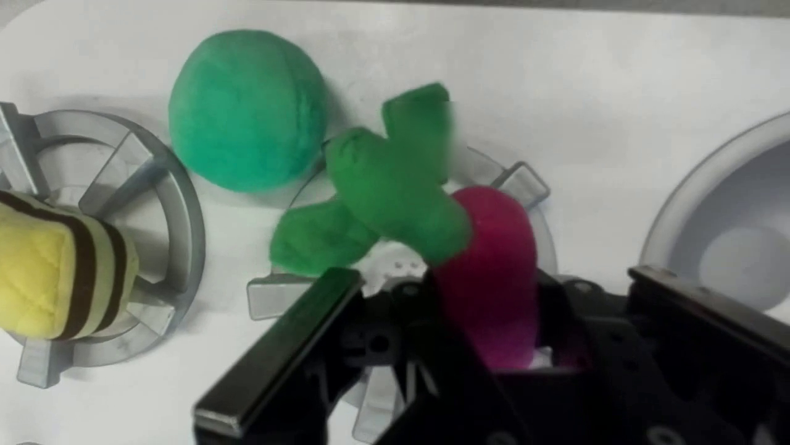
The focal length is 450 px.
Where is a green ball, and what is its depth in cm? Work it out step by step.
Position in the image: (248, 97)
Edge pixels: (247, 29), (247, 191)
Size in pixels = 191 - 29 = 162 px
Real size ≈ 6.9 cm
Depth = focal length · real size / size in pixels = 450 · 6.9 / 162 = 19.2 cm
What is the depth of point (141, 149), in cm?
22.1
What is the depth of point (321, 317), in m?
0.104
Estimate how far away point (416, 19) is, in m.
0.225
